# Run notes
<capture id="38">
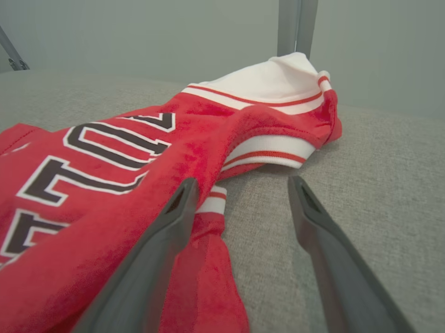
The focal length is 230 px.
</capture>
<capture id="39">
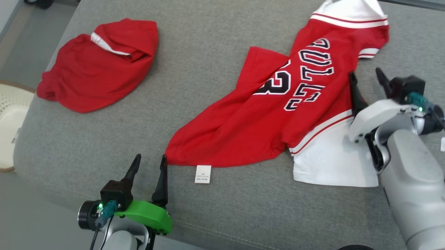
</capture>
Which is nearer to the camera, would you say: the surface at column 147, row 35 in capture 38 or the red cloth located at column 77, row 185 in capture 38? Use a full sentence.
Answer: When the surface at column 147, row 35 in capture 38 and the red cloth located at column 77, row 185 in capture 38 are compared by distance to the camera, the closer is the red cloth located at column 77, row 185 in capture 38.
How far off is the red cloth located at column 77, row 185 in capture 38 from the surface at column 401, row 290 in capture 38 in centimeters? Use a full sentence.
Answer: The vector from the surface at column 401, row 290 in capture 38 to the red cloth located at column 77, row 185 in capture 38 has a length of 16 cm.
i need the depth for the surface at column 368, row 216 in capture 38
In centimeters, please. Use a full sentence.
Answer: The camera sees the surface at column 368, row 216 in capture 38 at a depth of 12 cm.
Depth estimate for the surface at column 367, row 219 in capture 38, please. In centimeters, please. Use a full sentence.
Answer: By my estimate, the surface at column 367, row 219 in capture 38 is 12 cm from the camera.
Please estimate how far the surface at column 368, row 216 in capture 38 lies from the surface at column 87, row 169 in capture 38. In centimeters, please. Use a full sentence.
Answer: Going straight from the surface at column 368, row 216 in capture 38 to the surface at column 87, row 169 in capture 38 covers 16 cm.
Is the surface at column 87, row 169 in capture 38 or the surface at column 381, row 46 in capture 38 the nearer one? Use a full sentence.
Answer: In the comparison between the surface at column 87, row 169 in capture 38 and the surface at column 381, row 46 in capture 38, the closer to the camera is the surface at column 87, row 169 in capture 38.
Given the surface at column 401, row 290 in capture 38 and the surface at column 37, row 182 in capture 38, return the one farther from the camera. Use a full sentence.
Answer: From the camera's viewpoint, the farther of the surface at column 401, row 290 in capture 38 and the surface at column 37, row 182 in capture 38 is the surface at column 37, row 182 in capture 38.
